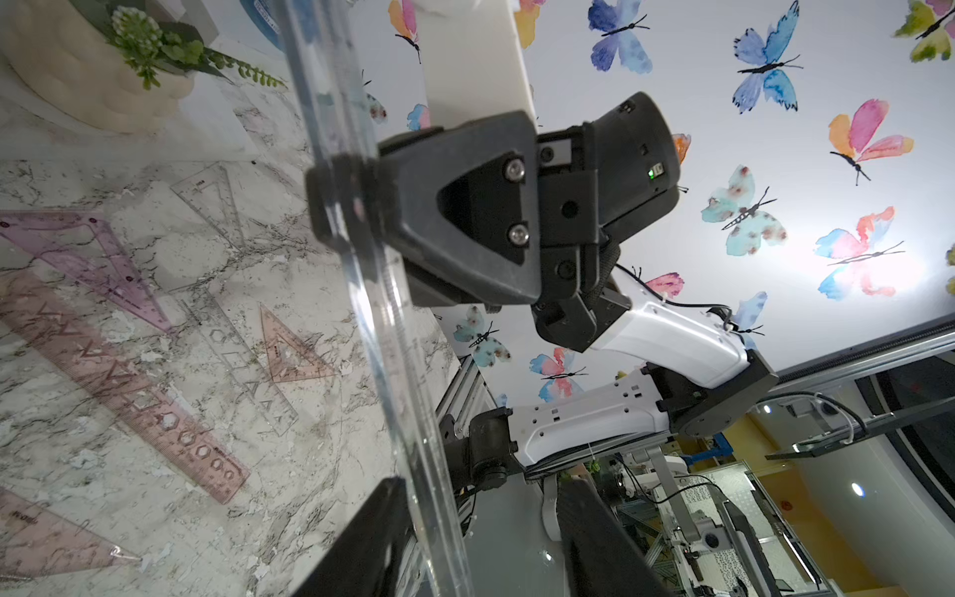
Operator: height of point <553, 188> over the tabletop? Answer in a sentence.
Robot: Measured up from the tabletop, point <553, 188> is at 33.4 centimetres.
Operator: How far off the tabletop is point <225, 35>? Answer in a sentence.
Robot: Measured up from the tabletop, point <225, 35> is at 15.8 centimetres.
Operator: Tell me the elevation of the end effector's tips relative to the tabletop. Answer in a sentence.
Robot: To bring its tips level with the tabletop, the hand must descend 28.4 centimetres.
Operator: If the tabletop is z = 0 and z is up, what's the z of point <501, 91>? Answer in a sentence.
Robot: Measured up from the tabletop, point <501, 91> is at 33.1 centimetres.
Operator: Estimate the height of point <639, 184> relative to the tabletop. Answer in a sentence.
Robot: Relative to the tabletop, the height of point <639, 184> is 37.1 centimetres.
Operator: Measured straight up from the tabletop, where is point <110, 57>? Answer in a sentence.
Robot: Measured up from the tabletop, point <110, 57> is at 8.6 centimetres.
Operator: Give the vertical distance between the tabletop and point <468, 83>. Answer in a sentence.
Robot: Point <468, 83> is 32.2 centimetres above the tabletop.
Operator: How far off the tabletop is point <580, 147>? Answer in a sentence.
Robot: Point <580, 147> is 34.7 centimetres above the tabletop.
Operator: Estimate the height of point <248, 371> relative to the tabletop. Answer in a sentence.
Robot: Point <248, 371> is 0.0 centimetres above the tabletop.
